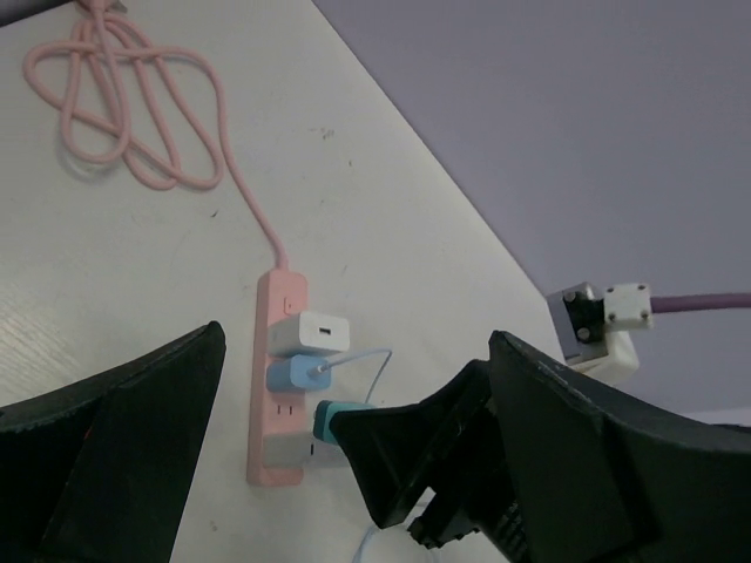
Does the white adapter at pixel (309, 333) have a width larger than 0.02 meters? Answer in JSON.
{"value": true}
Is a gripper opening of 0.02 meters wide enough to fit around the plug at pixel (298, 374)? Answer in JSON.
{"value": false}
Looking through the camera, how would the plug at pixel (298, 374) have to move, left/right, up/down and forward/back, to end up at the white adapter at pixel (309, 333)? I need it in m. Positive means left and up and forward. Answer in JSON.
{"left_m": -0.009, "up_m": 0.035, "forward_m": 0.003}
